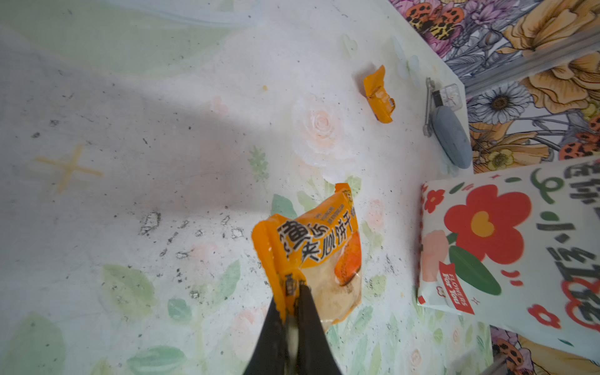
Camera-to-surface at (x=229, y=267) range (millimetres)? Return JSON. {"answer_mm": 191}
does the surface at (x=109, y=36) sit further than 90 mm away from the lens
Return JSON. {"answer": true}
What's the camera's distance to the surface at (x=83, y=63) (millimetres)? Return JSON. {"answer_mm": 154}
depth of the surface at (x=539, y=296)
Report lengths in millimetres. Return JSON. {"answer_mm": 206}
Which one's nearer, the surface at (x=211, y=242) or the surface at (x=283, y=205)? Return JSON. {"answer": "surface at (x=211, y=242)"}
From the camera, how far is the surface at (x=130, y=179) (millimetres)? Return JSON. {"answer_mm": 160}
